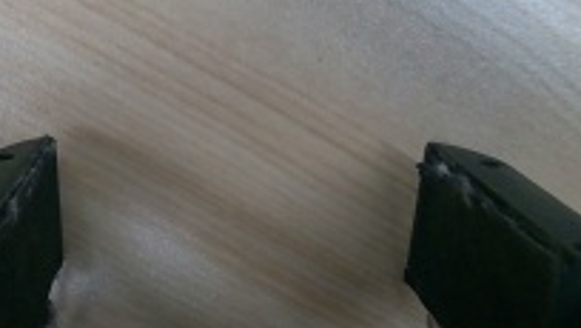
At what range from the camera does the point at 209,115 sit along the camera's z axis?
10.4cm

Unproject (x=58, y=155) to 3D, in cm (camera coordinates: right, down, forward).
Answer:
(-3.9, -0.1, 10.0)

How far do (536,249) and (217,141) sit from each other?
52 mm

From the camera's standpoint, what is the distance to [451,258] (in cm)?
8.7

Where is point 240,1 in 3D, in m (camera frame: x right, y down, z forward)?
(-0.008, -0.027, 0.102)

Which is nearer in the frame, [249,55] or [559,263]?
[559,263]

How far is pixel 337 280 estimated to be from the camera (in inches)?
4.44

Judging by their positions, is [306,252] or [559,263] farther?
[306,252]

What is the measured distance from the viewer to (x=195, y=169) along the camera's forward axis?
105mm

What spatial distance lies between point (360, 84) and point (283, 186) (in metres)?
0.022

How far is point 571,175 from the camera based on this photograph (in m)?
0.118

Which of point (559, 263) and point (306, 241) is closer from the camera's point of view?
point (559, 263)

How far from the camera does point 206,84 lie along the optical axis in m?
0.103

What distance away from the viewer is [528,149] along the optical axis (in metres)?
0.116

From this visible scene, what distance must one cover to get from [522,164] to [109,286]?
75 mm

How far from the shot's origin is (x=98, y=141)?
3.96 inches

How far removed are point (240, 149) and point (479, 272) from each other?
0.141ft

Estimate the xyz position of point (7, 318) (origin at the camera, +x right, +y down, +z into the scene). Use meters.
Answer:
(-0.032, 0.017, 0.066)

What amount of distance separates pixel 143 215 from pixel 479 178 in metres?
0.053

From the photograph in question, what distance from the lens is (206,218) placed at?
106 mm

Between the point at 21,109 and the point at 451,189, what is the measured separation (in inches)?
2.65
